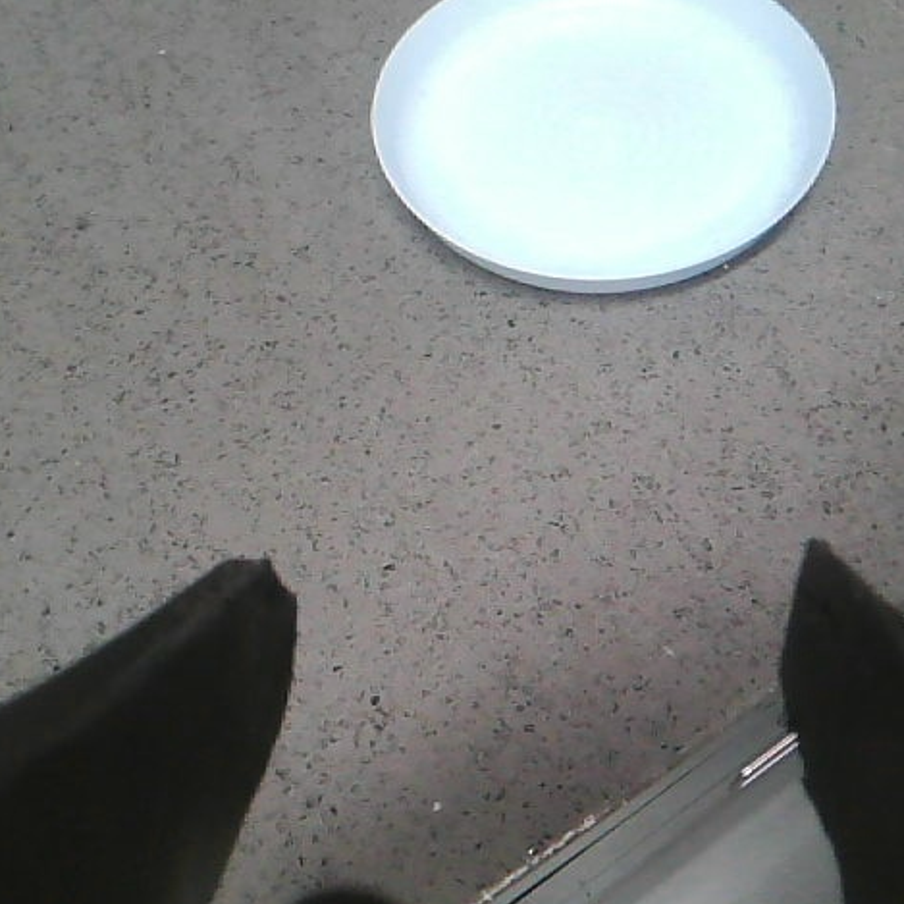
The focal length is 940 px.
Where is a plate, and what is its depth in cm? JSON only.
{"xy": [590, 141], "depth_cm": 39.1}
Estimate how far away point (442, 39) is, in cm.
41.0
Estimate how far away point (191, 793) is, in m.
0.091
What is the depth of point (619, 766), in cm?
27.2
